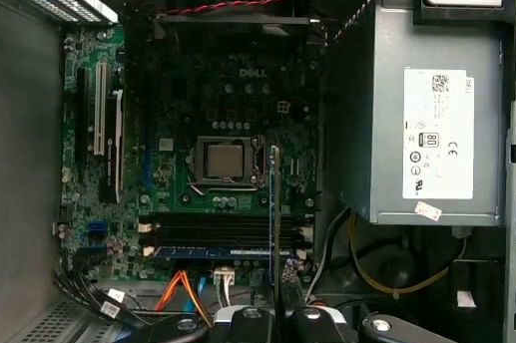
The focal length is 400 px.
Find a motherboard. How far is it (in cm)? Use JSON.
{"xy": [176, 117], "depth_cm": 37.7}
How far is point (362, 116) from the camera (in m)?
0.259
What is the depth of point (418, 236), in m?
0.387
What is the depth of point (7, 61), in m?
0.296
